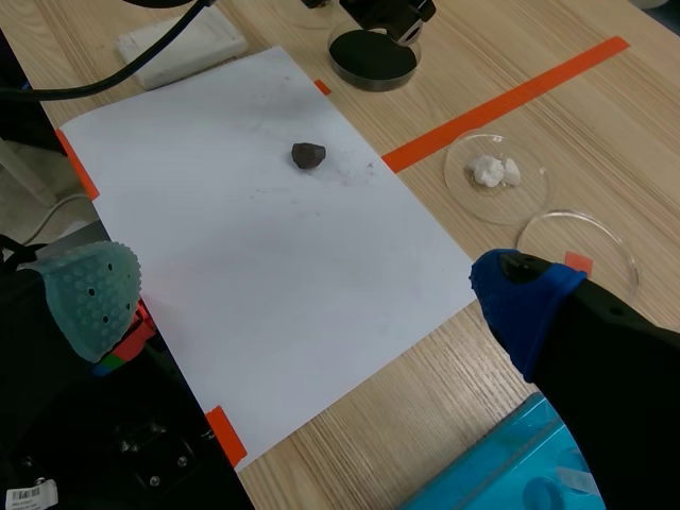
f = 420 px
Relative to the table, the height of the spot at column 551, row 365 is 19.3 cm.
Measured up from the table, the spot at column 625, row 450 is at 20.4 cm.
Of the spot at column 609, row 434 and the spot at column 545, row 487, the spot at column 545, row 487 is lower.
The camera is 28.1 cm above the table.
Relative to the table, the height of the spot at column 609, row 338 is 21.1 cm.
